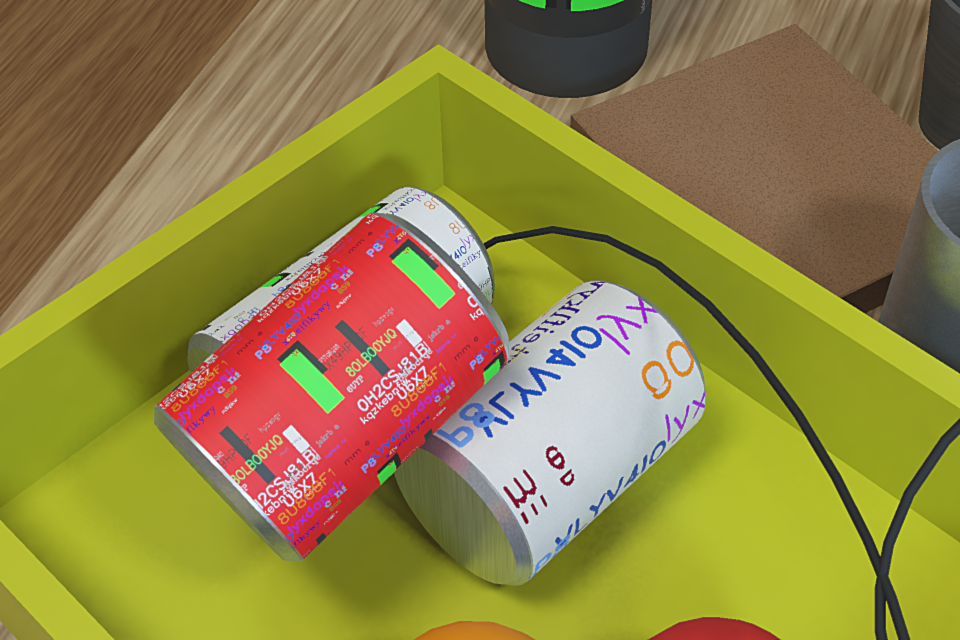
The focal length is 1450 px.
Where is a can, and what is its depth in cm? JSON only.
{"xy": [336, 382], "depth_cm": 48.0}
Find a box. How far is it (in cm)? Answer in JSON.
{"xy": [779, 157], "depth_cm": 69.3}
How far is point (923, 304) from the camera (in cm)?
56.5
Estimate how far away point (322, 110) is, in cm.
75.3
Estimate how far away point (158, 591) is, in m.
0.572
